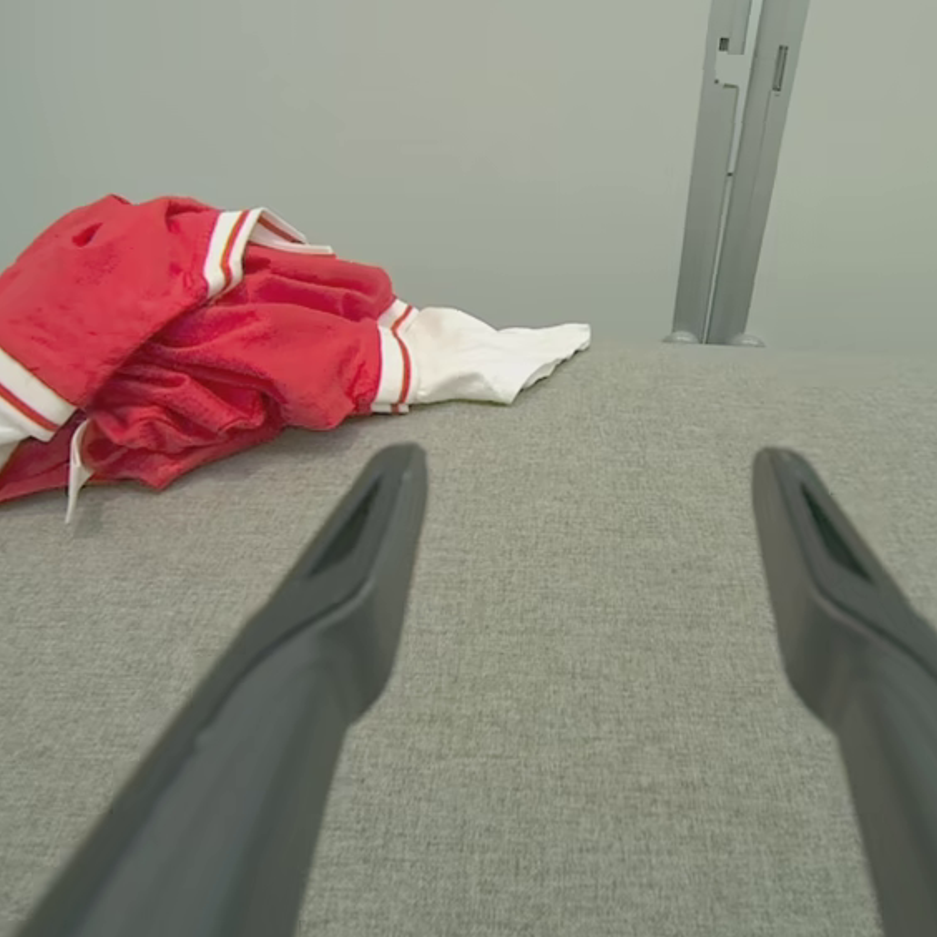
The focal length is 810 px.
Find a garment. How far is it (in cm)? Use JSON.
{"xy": [176, 333], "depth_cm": 31.2}
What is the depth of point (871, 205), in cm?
72.6
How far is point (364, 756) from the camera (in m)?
0.220
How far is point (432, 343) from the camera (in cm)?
44.0
